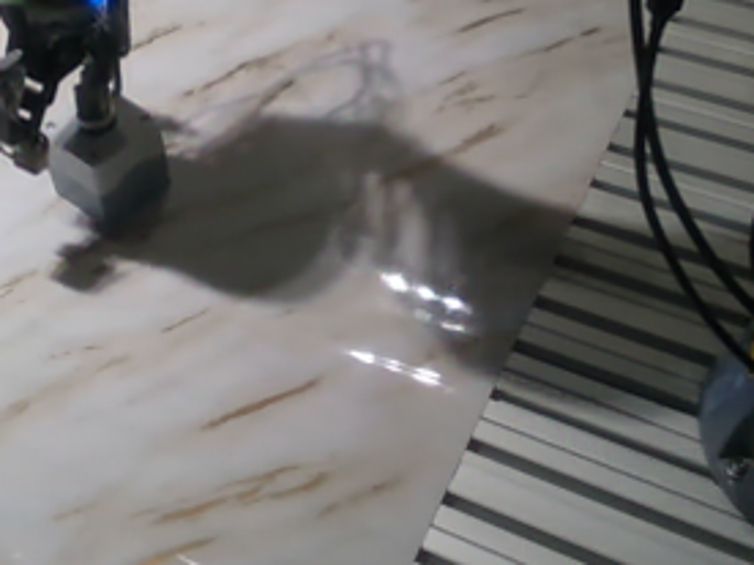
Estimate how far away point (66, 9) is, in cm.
82.3
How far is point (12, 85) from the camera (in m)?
0.836
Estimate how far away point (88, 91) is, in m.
0.958
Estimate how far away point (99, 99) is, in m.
0.958
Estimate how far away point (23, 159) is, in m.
0.903
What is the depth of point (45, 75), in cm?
86.9
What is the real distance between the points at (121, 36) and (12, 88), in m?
0.123
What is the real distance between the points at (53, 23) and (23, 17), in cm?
2.0
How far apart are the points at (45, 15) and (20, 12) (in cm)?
1.7
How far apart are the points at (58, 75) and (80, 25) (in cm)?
4.8
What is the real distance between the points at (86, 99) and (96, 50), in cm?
7.2
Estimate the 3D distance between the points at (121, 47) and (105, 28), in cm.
1.9
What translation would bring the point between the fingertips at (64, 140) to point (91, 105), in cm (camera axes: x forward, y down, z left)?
1.7, -2.9, -1.7
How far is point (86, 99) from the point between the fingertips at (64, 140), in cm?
3.9
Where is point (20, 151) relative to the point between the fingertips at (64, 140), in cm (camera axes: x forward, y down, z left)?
-5.0, 1.1, 2.1
